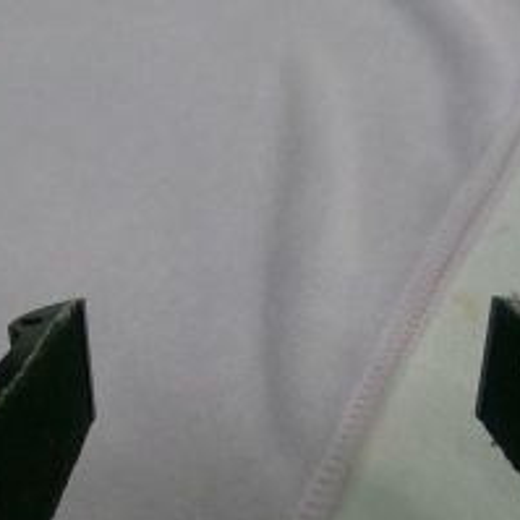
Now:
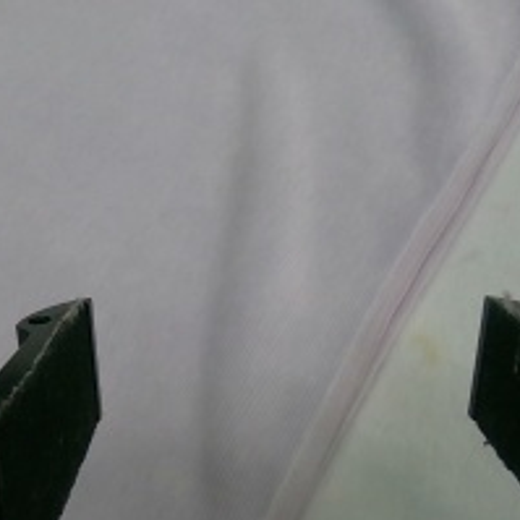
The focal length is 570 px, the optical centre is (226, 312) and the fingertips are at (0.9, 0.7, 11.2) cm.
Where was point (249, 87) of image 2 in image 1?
[291, 81]
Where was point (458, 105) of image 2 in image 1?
[486, 100]
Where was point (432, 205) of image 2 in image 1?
[468, 182]
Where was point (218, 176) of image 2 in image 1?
[264, 156]
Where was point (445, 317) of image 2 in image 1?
[484, 279]
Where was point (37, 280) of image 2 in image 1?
[65, 276]
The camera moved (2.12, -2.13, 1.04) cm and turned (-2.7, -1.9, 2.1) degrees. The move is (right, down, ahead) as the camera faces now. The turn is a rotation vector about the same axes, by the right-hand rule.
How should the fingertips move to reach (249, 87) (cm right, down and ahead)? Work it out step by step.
Match in image 1: (291, 81)
Lens distortion: small
Corrected for the turn = (291, 81) rotated by (2.7, 1.9, -2.1) degrees = (303, 45)
Parallax in x = 303 - 249 = 54 px
Pixels from centre = 303 - 226 = 77 px
Depth = (focal length × move right - pixels from centre × move ahead) / parallax = (570 × 2.12 - 77 × 1.04) / 54 = (1208.4 - 80.08) / 54 = 1128.32 / 54 = 20.9 cm
Right of the camera = (x - centre x) × depth / focal length = (249 - 226) × 20.9 / 570 = 0.8 cm
Down from the camera = (y - centre y) × depth / focal length = (87 - 312) × 20.9 / 570 = -8.2 cm
From the fingertips = (right, down, depth) - fingertips = (0.8, -8.2, 20.9) - (0.9, 0.7, 11.2) = (-0.1, -8.9, 9.7) cm
Between the fingers? no
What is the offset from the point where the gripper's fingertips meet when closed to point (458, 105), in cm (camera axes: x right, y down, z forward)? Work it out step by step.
Match in image 1: (486, 100)
Lens distortion: small
Corrected for the turn = (486, 100) rotated by (2.7, 1.9, -2.1) degrees = (506, 55)
Parallax in y = 55 - 105 = -50 px
Pixels from centre = 55 - 312 = -257 px
Depth = (focal length × move down - pixels from centre × move ahead) / parallax = (570 × (-2.13) - (-257) × 1.04) / (-50) = (-1214.1 - (-267.28)) / (-50) = -946.82 / (-50) = 18.9 cm
Right of the camera = (x - centre x) × depth / focal length = (458 - 226) × 18.9 / 570 = 7.7 cm
Down from the camera = (y - centre y) × depth / focal length = (105 - 312) × 18.9 / 570 = -6.9 cm
From the fingertips = (right, down, depth) - fingertips = (7.7, -6.9, 18.9) - (0.9, 0.7, 11.2) = (6.8, -7.6, 7.7) cm
Between the fingers? no
